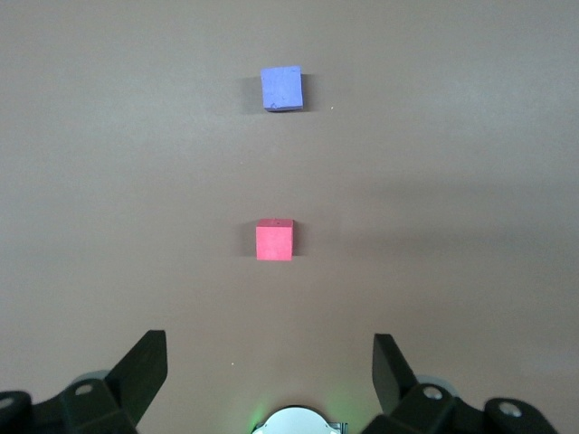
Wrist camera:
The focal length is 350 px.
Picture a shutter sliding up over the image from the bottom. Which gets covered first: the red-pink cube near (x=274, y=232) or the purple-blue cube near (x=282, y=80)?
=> the red-pink cube
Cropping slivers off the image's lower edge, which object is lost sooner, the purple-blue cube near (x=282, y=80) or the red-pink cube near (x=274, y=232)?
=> the red-pink cube
